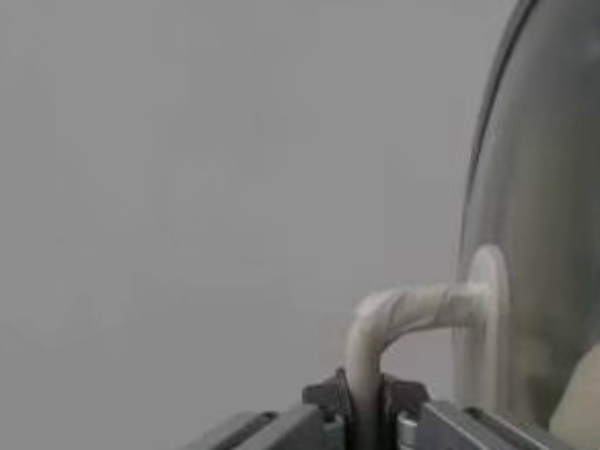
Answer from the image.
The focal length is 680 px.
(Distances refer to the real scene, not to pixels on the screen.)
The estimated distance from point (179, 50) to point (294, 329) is 0.25 metres.
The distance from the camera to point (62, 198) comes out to 0.55 metres.
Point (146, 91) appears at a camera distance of 0.56 metres.
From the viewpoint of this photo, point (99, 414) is 0.54 metres away.
